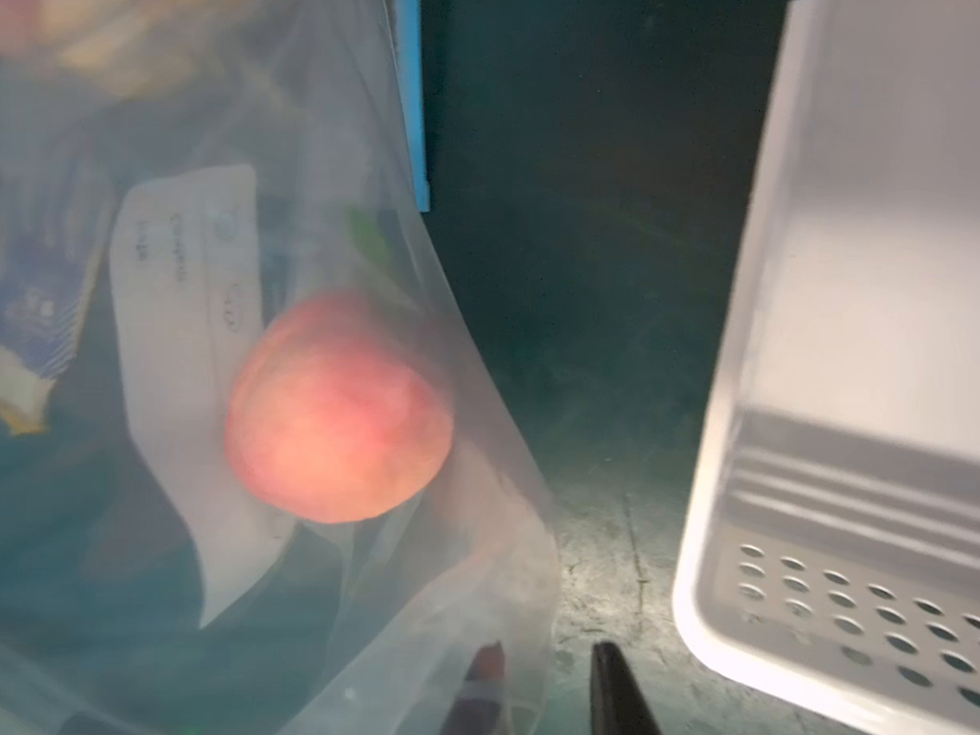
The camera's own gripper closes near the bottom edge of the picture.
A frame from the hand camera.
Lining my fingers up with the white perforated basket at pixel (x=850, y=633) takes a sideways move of 3.7 in to the right.
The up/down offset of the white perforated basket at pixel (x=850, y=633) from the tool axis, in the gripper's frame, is 1.9 in down.
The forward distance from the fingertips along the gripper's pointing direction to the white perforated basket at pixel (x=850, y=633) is 2.0 in.
